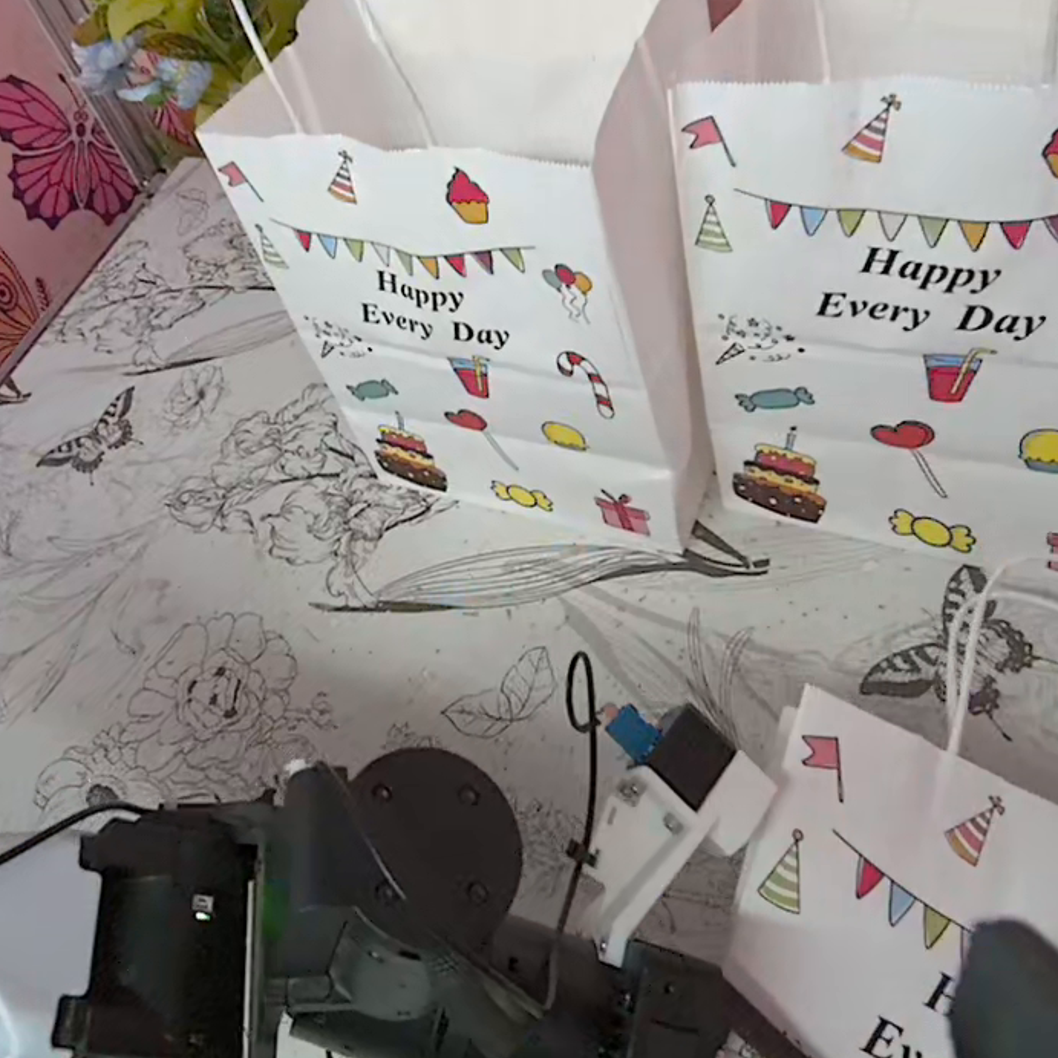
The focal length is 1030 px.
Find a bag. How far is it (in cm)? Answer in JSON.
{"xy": [441, 167], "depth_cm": 43.2}
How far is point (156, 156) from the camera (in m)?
1.05
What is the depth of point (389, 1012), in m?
0.32
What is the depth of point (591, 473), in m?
0.56
